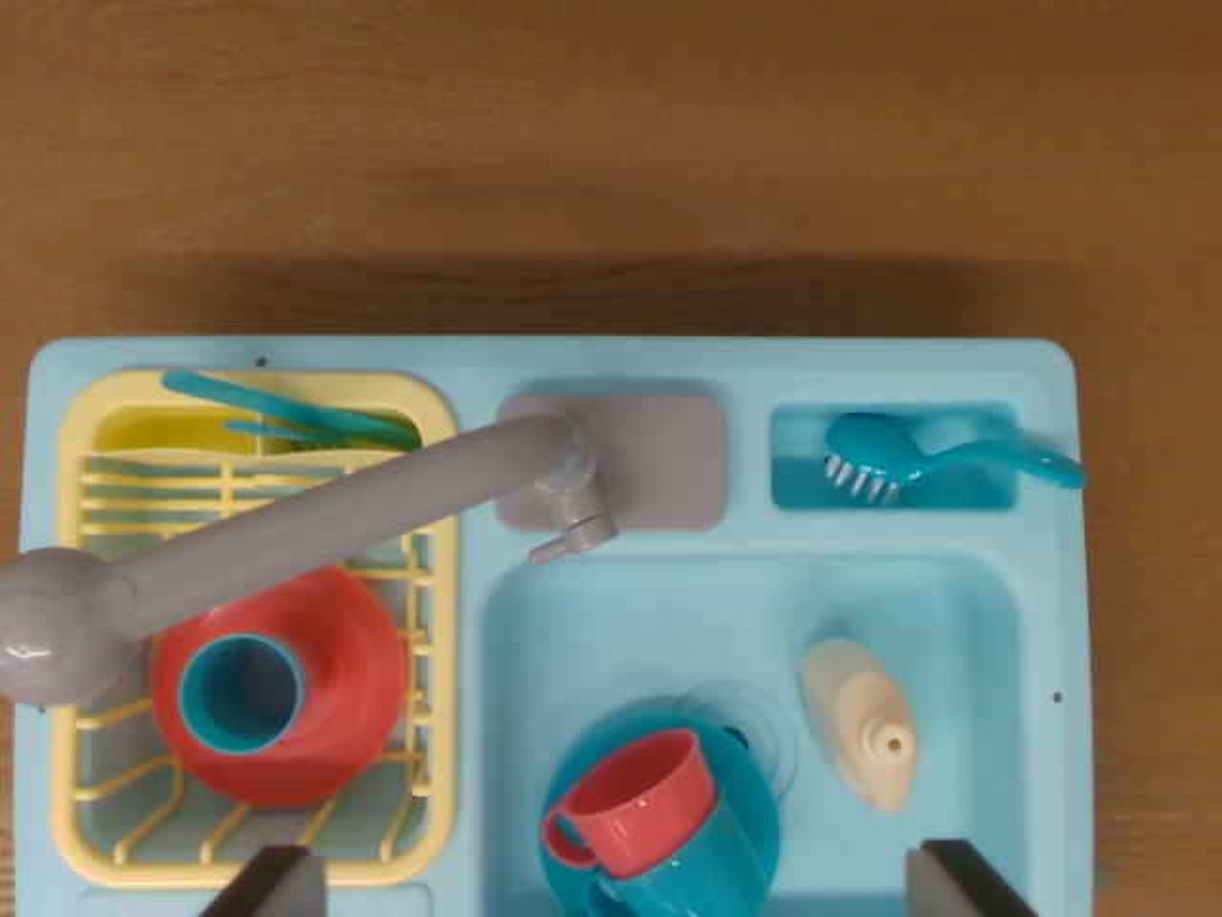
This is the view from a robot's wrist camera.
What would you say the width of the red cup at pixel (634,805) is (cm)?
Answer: 5.6cm
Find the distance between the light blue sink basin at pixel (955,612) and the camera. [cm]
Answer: 49.3cm
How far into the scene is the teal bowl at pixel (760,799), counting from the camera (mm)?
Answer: 469mm
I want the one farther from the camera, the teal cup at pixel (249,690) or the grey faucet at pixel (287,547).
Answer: the teal cup
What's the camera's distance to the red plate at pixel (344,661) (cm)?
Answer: 46.6cm
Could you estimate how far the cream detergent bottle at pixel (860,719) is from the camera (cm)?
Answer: 40.2cm
